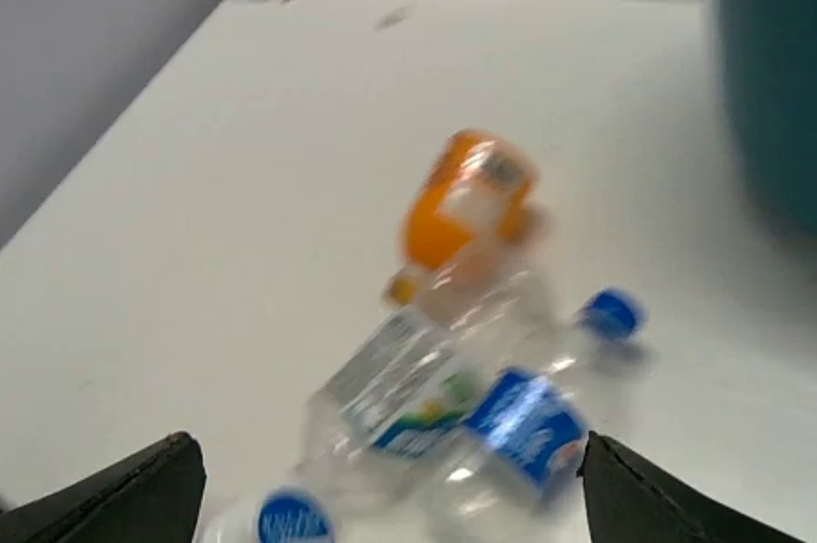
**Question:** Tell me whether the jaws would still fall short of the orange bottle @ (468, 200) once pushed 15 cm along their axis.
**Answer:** Yes.

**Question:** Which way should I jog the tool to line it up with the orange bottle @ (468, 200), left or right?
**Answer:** Right for the orange bottle @ (468, 200).

